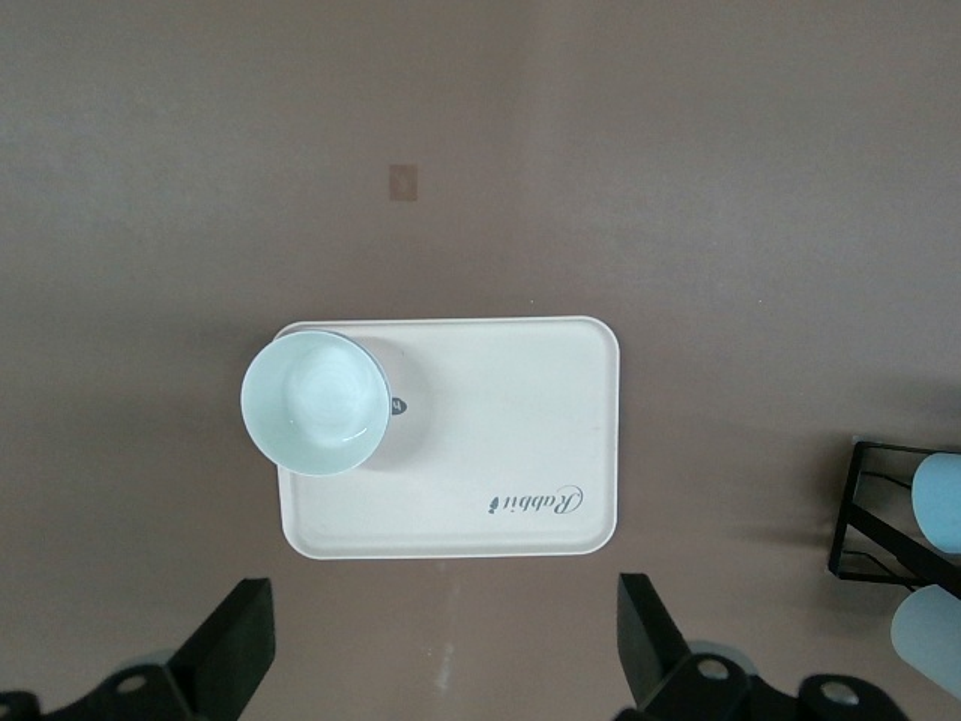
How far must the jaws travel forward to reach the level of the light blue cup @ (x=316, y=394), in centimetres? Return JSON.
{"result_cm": 34.2}
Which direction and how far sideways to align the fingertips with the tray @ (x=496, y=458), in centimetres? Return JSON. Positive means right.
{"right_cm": 2.0}
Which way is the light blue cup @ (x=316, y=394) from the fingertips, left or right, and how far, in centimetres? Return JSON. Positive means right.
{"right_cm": -13.7}
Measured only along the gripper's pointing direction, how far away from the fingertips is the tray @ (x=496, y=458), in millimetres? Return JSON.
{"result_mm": 361}
